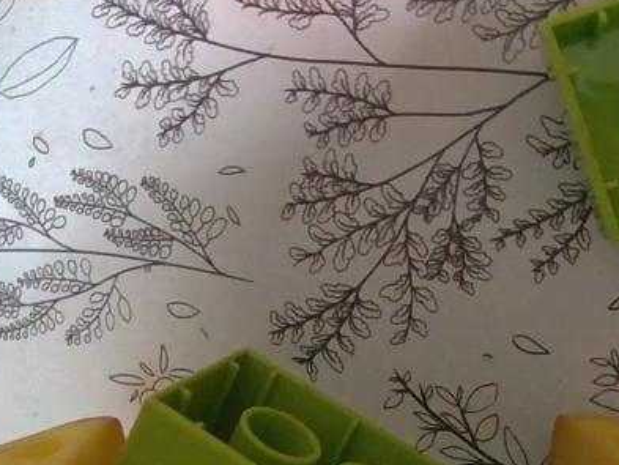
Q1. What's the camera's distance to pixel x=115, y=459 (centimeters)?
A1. about 9.0 centimeters

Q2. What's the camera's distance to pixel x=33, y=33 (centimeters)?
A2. about 12.3 centimeters

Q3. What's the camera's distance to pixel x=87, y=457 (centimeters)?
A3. about 8.2 centimeters

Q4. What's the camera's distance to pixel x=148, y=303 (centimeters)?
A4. about 11.7 centimeters

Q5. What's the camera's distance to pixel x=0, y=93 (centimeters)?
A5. about 12.6 centimeters

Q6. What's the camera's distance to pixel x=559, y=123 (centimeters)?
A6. about 9.3 centimeters

